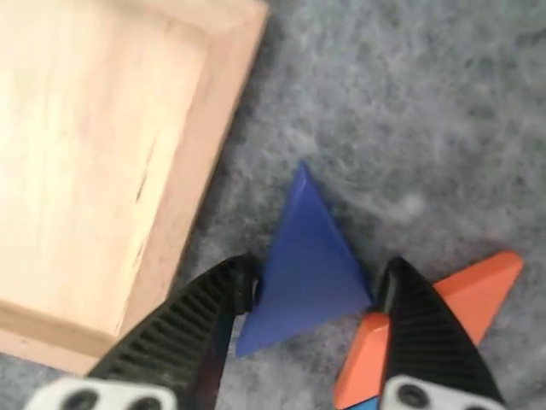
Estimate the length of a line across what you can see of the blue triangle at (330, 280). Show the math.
Real size ≈ 3.3 cm
Opposite edges: (267, 258), (368, 293)
Apparent size = √((368 - 267)² + (293 - 258)²) = 107 px
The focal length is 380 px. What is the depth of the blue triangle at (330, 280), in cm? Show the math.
Distance = focal length · real size / apparent size = 380 · 3.3 / 107 = 11.7 cm
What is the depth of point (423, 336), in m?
0.090
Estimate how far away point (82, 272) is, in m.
0.117
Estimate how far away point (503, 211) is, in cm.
10.6
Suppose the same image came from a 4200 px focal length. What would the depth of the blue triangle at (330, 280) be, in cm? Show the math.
Distance = focal length · real size / apparent size = 4200 · 3.3 / 107 = 129.5 cm
